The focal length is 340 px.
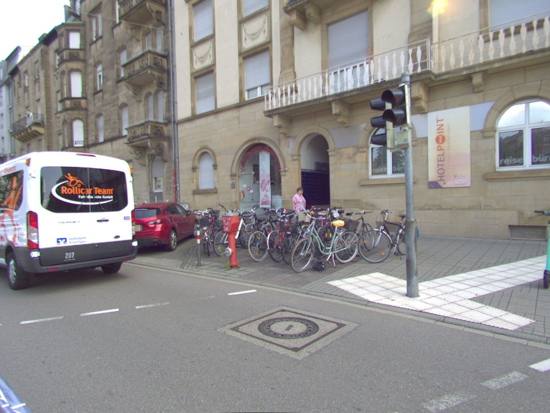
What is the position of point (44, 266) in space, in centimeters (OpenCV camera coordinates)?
(-366, 92, 530)

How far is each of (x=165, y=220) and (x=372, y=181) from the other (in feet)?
22.2

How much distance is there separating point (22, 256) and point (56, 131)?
1138 inches

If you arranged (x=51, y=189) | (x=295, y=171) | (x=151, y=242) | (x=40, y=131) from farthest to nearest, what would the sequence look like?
(x=40, y=131)
(x=295, y=171)
(x=151, y=242)
(x=51, y=189)

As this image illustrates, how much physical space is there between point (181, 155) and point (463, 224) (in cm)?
1356

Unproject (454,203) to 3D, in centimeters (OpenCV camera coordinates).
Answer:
(516, -7, 1008)

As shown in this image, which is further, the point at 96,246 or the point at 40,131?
the point at 40,131

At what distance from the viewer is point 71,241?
5.35m

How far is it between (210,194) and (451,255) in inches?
454

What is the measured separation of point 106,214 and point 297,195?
752 centimetres

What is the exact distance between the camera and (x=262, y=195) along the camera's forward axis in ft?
49.6

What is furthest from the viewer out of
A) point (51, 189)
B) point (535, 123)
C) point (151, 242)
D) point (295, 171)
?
point (295, 171)

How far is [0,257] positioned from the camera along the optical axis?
657cm

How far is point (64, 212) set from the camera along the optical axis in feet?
17.5

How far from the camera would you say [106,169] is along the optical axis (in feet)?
19.2

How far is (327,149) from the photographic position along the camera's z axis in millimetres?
15253

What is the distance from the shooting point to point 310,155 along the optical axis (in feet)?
46.8

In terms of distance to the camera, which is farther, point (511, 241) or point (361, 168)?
point (361, 168)

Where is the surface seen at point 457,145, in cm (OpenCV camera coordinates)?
(517, -169, 996)

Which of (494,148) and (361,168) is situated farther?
(361,168)

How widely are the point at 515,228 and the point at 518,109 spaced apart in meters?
3.04

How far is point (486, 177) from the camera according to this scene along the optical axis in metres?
9.58

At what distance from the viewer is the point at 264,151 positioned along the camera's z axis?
1500cm
